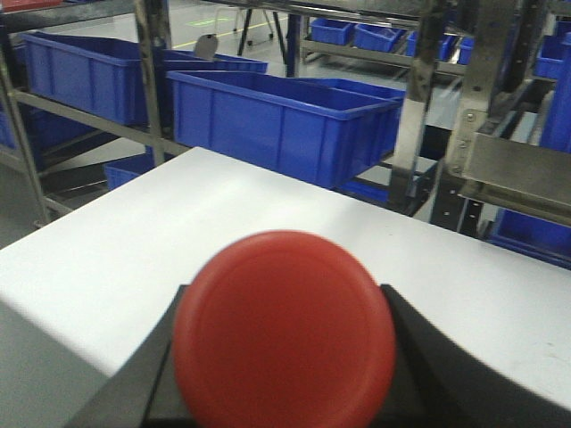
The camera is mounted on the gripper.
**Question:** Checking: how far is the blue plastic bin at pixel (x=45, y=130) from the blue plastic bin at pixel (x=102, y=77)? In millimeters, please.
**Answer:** 630 mm.

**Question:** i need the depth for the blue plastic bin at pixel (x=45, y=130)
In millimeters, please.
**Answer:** 1641 mm.

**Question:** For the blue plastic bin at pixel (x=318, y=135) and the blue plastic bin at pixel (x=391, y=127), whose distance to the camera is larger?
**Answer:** The blue plastic bin at pixel (x=391, y=127).

